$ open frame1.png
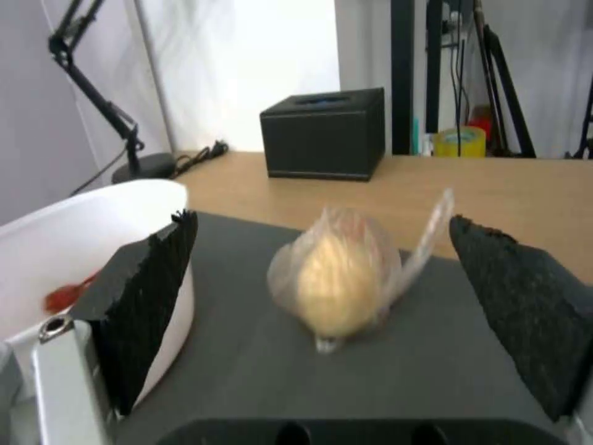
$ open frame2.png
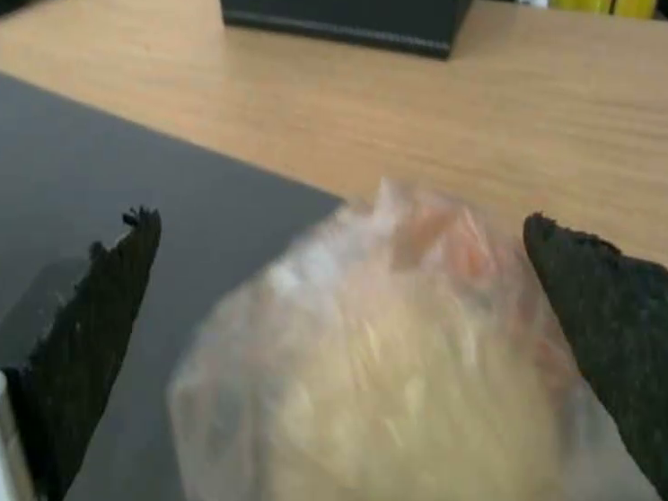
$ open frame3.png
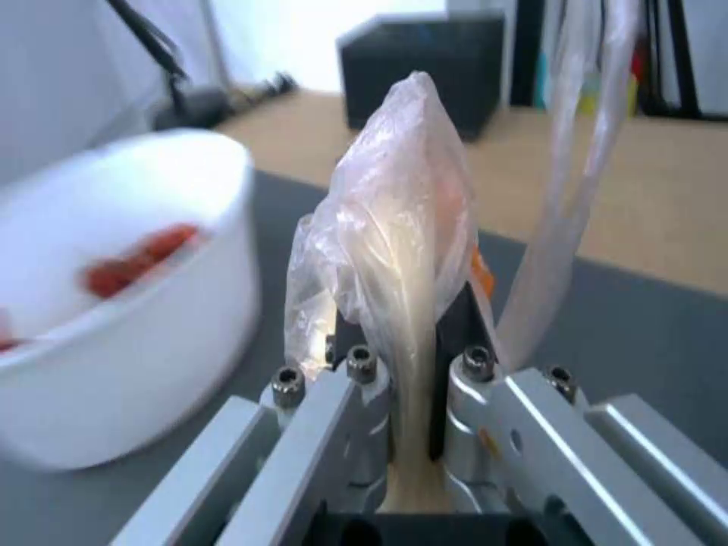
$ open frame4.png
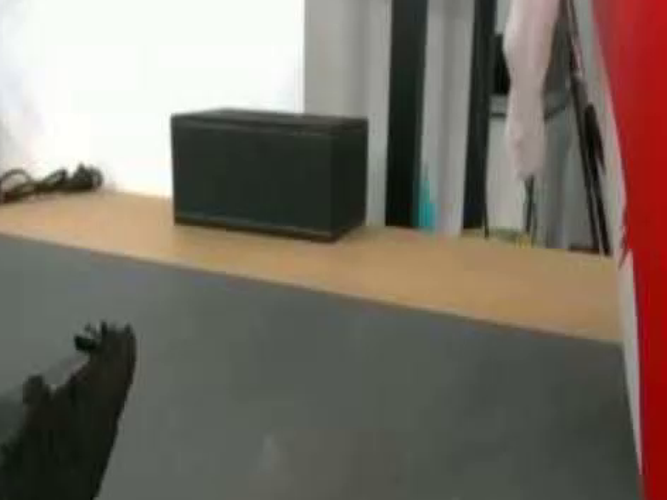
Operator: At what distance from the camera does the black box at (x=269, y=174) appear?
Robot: 30.7 inches
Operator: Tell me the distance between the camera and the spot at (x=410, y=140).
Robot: 38.2 inches
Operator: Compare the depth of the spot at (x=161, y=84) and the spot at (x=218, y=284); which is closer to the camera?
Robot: The spot at (x=218, y=284)
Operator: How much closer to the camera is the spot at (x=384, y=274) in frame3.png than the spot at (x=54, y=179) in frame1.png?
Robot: 31.9 inches
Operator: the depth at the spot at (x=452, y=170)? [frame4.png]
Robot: 57.2 inches
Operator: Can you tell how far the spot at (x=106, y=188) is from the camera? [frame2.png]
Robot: 9.4 inches
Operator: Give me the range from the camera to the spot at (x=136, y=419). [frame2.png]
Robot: 6.1 inches
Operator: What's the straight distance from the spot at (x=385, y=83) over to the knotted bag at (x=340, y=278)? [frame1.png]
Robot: 26.7 inches
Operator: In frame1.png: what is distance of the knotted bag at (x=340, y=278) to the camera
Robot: 9.8 inches
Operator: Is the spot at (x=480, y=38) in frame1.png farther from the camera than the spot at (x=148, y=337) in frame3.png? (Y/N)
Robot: Y
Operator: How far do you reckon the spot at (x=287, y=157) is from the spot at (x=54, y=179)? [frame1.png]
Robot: 31.9 inches
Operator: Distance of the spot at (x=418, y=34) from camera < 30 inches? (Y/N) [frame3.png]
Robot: Y
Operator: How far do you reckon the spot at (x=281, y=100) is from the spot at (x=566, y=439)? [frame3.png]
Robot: 28.6 inches
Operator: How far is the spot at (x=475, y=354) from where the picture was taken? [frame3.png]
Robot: 3.8 inches
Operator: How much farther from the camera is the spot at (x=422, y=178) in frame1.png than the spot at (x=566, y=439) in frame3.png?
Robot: 16.2 inches
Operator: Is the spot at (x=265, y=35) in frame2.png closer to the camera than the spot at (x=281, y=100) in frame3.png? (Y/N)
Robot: Y
